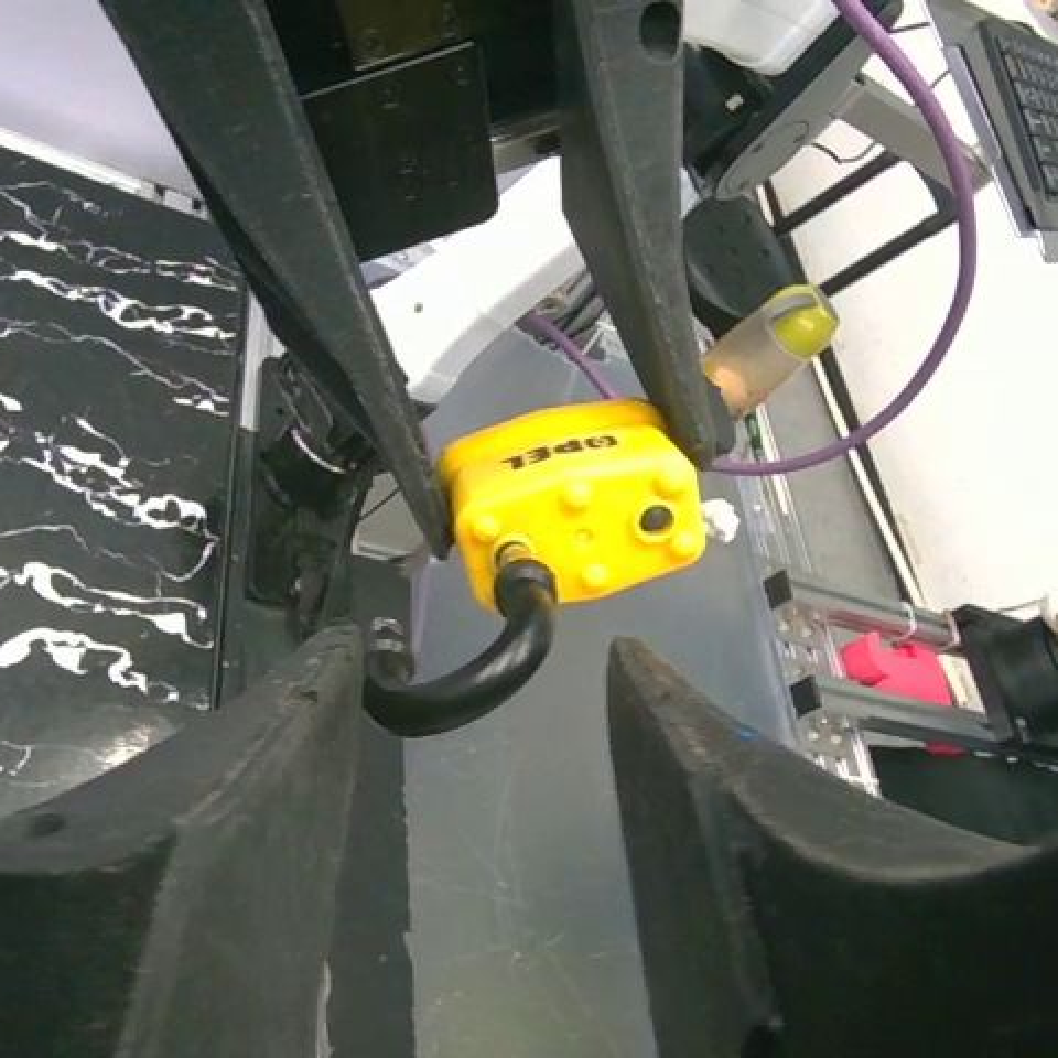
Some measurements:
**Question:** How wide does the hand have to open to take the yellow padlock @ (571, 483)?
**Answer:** Around 44 millimeters across.

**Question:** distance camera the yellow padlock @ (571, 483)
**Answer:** Approximately 169 millimeters.

